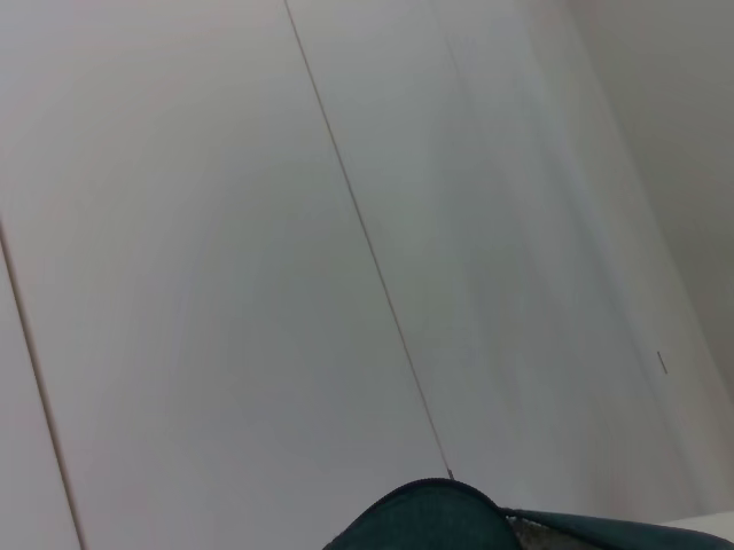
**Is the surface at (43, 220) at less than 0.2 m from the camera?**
No.

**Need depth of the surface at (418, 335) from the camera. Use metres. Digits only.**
0.754

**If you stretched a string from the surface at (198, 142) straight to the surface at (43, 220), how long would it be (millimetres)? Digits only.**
171

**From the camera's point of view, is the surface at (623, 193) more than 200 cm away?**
No.

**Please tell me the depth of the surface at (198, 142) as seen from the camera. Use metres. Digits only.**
0.604

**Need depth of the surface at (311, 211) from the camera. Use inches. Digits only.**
27.1

